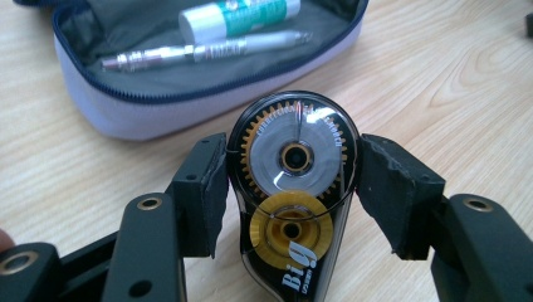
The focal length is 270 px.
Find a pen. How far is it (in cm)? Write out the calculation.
Pixel: (137, 59)
Opposite edges: (102, 65), (310, 36)
Span in pixels = √((310 - 102)² + (65 - 36)²) = 210 px
Actual span ≈ 15.2 cm
Distance from the camera = focal length × actual span / span in pixels = 270 × 15.2 / 210 = 19.5 cm
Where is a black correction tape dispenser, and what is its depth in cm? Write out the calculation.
Pixel: (293, 142)
Opposite edges: (236, 196), (351, 196)
Span in pixels = 351 - 236 = 115 px
Actual span ≈ 3.8 cm
Distance from the camera = focal length × actual span / span in pixels = 270 × 3.8 / 115 = 8.9 cm
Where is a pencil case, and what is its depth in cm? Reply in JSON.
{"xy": [141, 105], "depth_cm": 12.3}
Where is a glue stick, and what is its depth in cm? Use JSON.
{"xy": [215, 22], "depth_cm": 18.8}
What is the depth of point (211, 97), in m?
0.137
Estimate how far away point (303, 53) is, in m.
0.207
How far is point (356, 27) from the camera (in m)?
0.187
